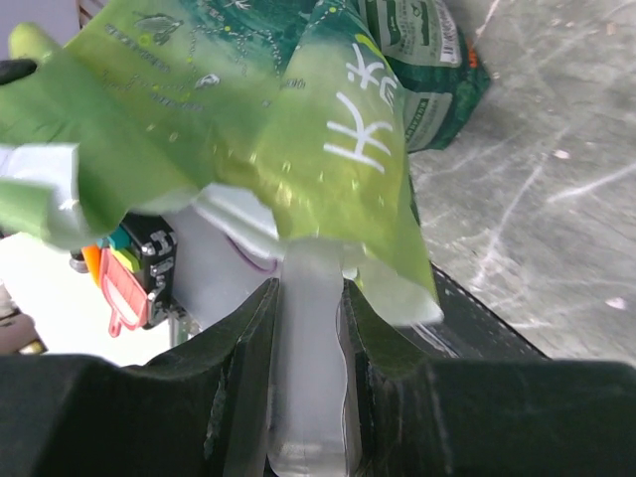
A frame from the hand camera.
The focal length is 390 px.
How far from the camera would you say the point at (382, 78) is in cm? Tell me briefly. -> Estimated at 16.3 centimetres.
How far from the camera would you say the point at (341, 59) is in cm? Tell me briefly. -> Estimated at 15.6 centimetres.
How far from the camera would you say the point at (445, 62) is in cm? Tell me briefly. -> Estimated at 22.2 centimetres.
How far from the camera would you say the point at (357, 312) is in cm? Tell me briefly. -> Estimated at 10.6 centimetres.
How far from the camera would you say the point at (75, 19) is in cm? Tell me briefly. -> Estimated at 57.2 centimetres.
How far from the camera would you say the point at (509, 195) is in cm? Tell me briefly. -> Estimated at 27.4 centimetres.
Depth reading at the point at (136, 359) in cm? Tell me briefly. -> Close to 106.3 centimetres.
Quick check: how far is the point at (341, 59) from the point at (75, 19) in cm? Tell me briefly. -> Estimated: 61.5 centimetres.
